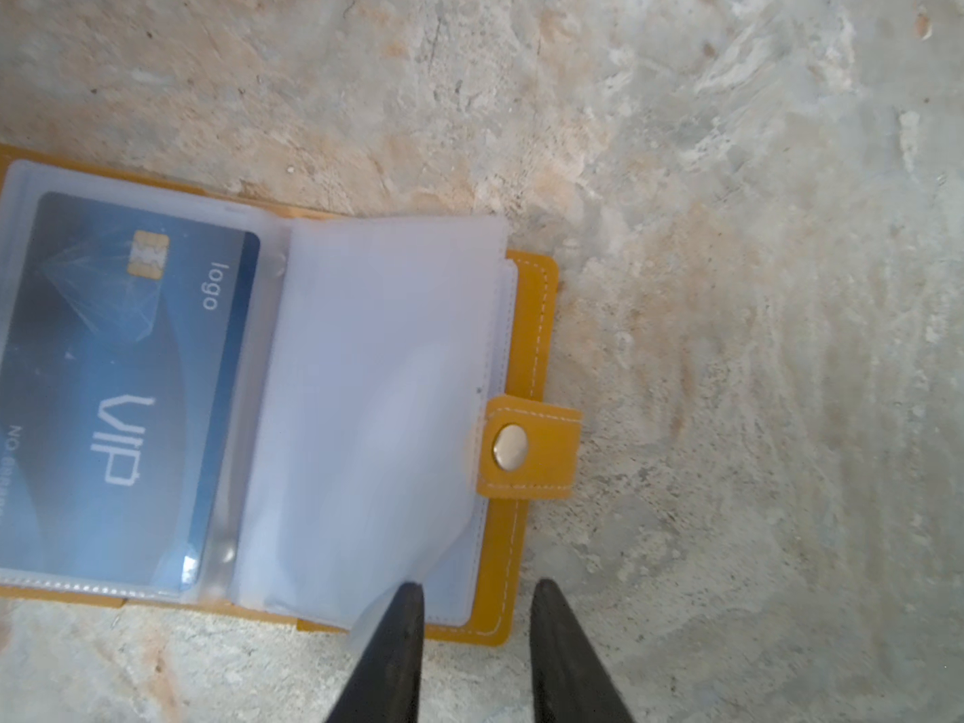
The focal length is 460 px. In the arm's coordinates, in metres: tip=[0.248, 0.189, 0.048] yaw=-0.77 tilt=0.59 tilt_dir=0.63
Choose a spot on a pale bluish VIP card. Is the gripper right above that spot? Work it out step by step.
Pale bluish VIP card: pixel (110, 410)
Where the gripper would land: (453, 567)
Error right in the image ~ -0.086 m
Error up in the image ~ 0.038 m
Image right, in the arm's axes = (cos(yaw), sin(yaw)) = (cos(-0.77), sin(-0.77)) = (0.718, -0.696)
Image up, in the arm's axes = (-sin(yaw), cos(yaw)) = (0.696, 0.718)
Move = error right * image right + error up * image up = -0.086 * (0.718, -0.696) + 0.038 * (0.696, 0.718) = (-0.035, 0.087) m
Target = tip + move = (0.248, 0.189) + (-0.035, 0.087) = (0.213, 0.276) m
Length of the move = sqrt((-0.035)**2 + 0.087**2) = 0.094 m
Lined up (within 0.02 m)? 0.094 >= 0.02, so no
